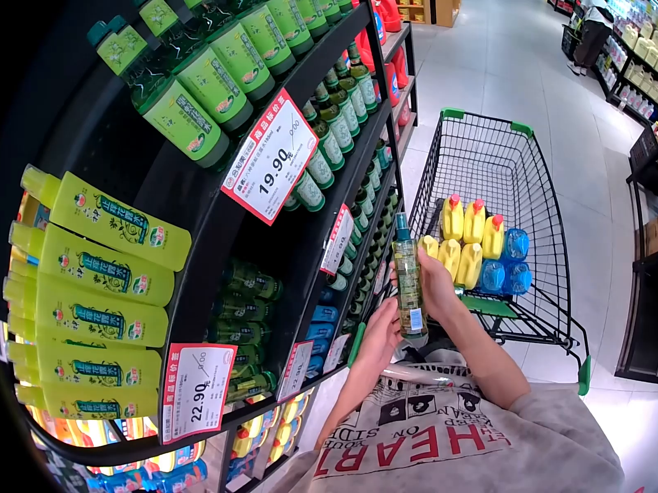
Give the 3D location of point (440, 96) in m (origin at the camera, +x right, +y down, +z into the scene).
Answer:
(0.922, -1.338, 1.770)

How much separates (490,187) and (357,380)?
37.44 inches

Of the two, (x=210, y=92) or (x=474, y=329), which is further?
(x=474, y=329)

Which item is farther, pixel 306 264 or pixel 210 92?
pixel 306 264

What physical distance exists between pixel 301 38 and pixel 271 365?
594 millimetres

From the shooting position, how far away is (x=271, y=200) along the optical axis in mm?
304

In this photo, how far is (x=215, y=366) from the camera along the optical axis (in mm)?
263

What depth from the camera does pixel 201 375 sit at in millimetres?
244

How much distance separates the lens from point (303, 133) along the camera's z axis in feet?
1.020

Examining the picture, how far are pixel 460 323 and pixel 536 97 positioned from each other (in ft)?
8.359

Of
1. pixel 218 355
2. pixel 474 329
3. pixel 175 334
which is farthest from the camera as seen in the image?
pixel 474 329

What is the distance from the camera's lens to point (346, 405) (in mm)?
354

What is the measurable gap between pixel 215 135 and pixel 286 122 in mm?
87

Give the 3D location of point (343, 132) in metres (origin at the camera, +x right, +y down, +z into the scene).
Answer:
(0.026, -0.246, 0.505)

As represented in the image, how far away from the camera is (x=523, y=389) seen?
10.14 inches

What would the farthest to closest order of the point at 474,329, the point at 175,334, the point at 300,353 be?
1. the point at 300,353
2. the point at 474,329
3. the point at 175,334

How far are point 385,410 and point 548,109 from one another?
2.631 meters

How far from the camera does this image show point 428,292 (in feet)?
1.296

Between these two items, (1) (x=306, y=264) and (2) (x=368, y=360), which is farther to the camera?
(1) (x=306, y=264)

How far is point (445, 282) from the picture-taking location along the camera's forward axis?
0.360m

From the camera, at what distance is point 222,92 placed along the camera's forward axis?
21.9 centimetres

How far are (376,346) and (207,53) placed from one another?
449mm

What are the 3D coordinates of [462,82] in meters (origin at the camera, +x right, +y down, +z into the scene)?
(1.169, -1.545, 1.729)
